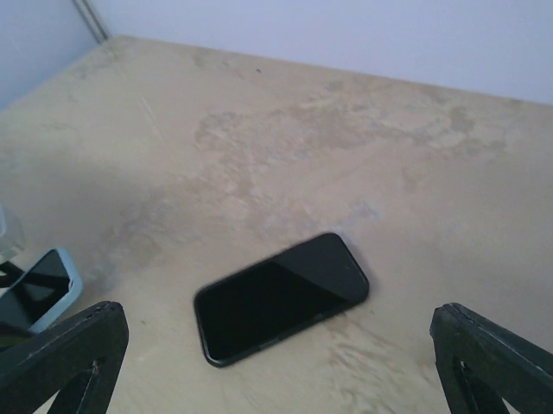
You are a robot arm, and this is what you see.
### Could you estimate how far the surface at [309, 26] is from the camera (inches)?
around 19.3 in

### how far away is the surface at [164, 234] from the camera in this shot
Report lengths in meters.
around 0.382 m

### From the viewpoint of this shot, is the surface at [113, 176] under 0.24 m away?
no

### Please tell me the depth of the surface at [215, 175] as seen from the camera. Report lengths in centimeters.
around 42.5 cm

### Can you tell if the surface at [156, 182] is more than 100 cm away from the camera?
no

